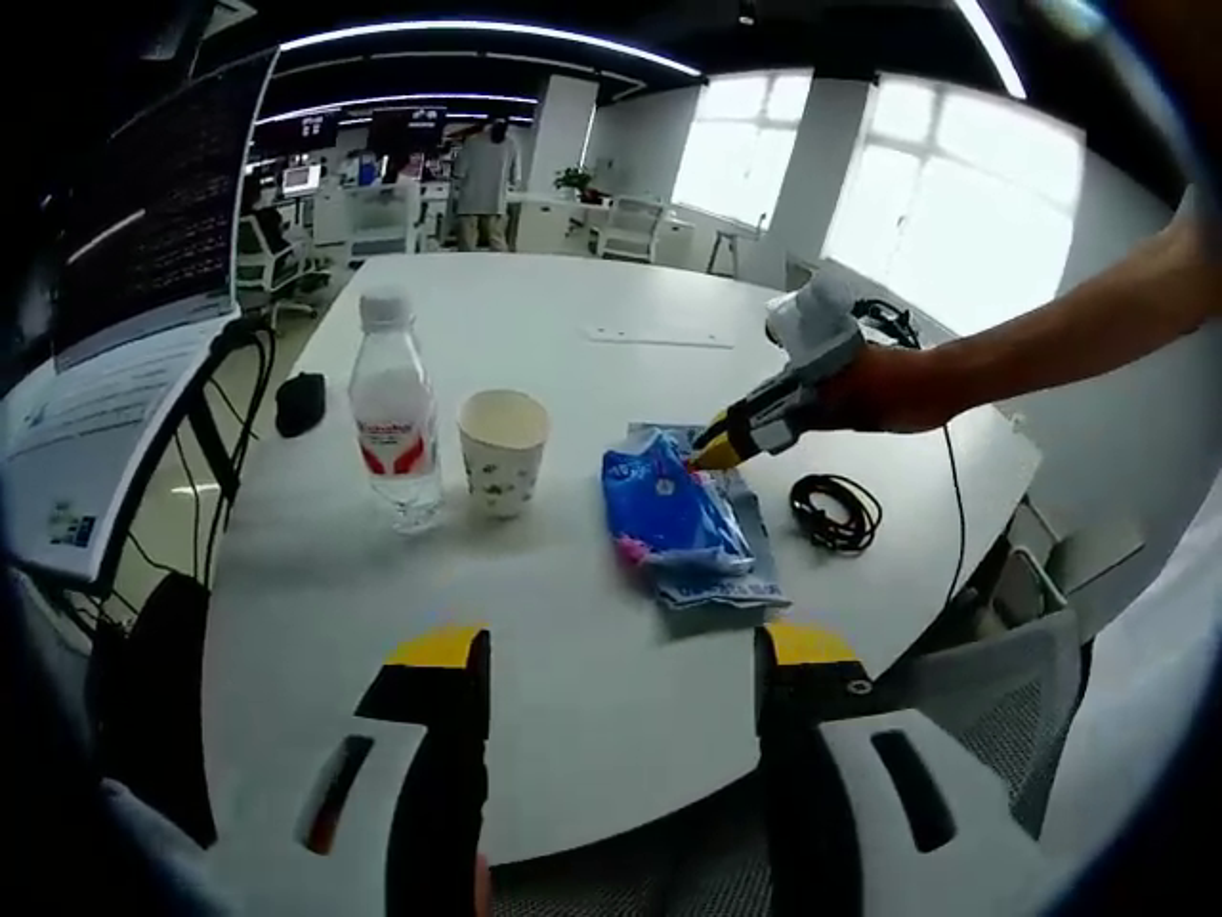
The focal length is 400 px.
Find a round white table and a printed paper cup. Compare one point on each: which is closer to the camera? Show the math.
Round white table: at (573, 688), depth ≈ 21.6 cm
Printed paper cup: at (505, 451), depth ≈ 25.4 cm
Compare the depths: 21.6 < 25.4
Closer to the camera: round white table
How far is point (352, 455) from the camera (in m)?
0.316
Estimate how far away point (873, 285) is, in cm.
228.4
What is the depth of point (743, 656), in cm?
25.4
